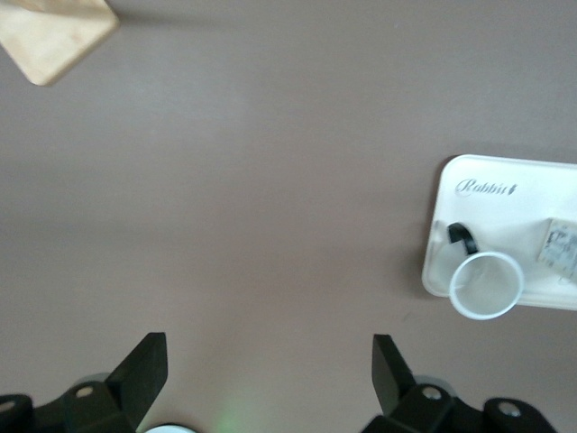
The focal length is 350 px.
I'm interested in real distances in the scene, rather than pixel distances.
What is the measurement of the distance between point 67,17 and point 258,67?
0.277 meters

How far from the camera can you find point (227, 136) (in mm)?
523

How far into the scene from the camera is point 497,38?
18.79 inches

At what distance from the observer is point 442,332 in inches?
22.75

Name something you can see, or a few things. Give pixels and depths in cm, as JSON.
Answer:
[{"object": "milk", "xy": [563, 248], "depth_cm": 49.8}, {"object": "tray", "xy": [504, 180], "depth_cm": 51.6}, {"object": "cup", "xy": [487, 286], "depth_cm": 52.6}]

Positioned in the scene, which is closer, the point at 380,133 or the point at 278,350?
the point at 380,133

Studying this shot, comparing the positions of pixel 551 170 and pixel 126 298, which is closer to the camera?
pixel 551 170

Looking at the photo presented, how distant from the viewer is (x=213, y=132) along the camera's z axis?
523 millimetres

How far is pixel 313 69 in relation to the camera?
497mm

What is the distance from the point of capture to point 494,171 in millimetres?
514

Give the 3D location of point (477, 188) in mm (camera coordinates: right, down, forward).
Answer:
(279, -47, 520)

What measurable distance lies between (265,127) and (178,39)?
17.4 cm

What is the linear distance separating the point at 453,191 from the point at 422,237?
83mm

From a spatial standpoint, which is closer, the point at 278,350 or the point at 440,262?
the point at 440,262

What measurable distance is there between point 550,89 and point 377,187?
274mm

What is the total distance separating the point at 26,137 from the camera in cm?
53.7

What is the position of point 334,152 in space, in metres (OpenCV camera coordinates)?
(0.064, -0.102, 0.521)

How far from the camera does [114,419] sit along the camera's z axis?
8.5cm
